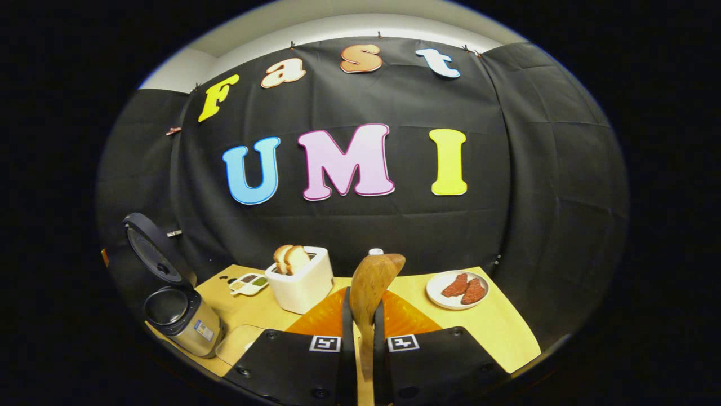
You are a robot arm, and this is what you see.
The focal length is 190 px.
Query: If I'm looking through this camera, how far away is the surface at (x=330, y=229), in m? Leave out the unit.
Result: 0.70
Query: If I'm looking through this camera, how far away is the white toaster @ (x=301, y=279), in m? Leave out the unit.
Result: 0.41
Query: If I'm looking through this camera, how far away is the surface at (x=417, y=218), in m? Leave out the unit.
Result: 0.67
